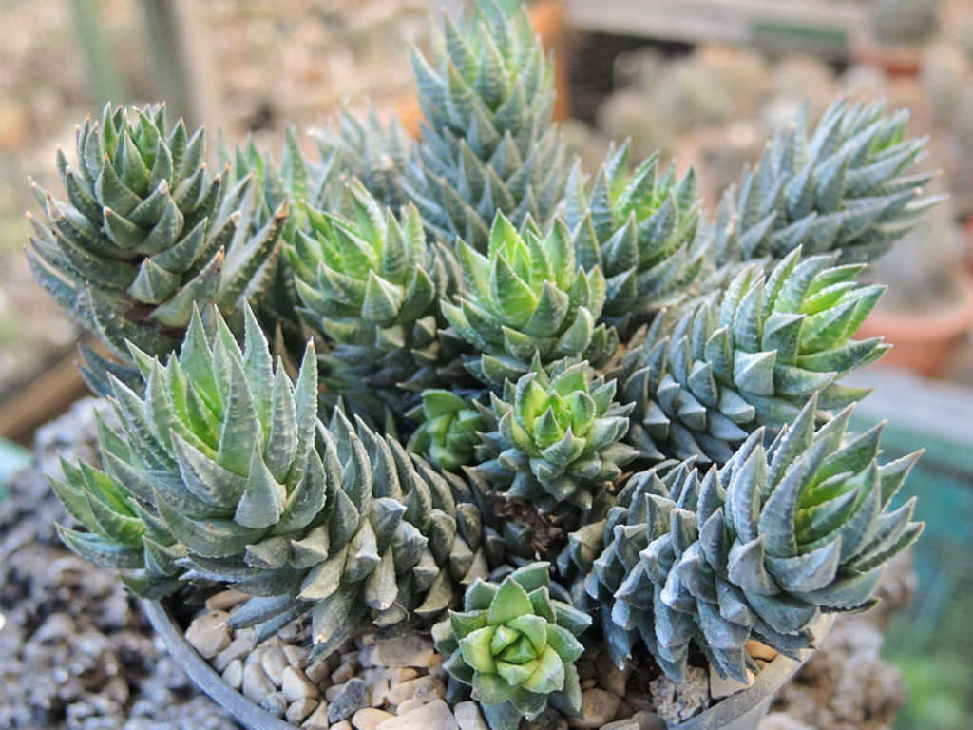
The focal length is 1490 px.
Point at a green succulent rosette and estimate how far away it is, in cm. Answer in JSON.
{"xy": [749, 358], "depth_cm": 37.5}
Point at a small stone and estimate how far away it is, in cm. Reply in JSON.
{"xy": [403, 652], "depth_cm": 39.2}
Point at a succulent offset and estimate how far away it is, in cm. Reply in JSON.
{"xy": [268, 496], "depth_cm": 33.3}
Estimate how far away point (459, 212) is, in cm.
44.1
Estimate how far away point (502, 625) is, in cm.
36.2
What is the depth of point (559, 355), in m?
0.40
